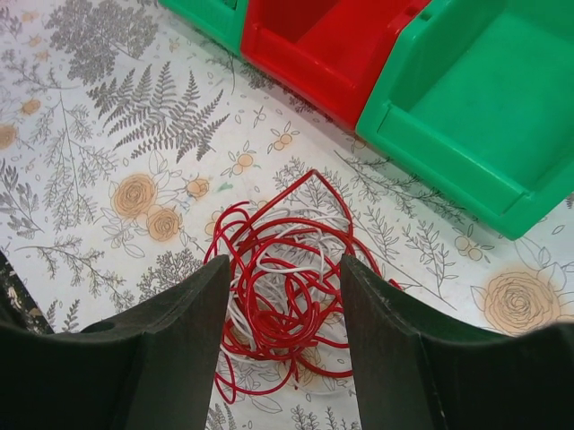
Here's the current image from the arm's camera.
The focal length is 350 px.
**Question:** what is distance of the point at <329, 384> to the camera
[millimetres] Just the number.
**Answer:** 217

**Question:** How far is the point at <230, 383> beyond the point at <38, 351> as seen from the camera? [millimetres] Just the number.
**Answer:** 188

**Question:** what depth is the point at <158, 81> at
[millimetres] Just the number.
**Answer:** 331

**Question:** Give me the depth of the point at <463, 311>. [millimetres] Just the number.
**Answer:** 216

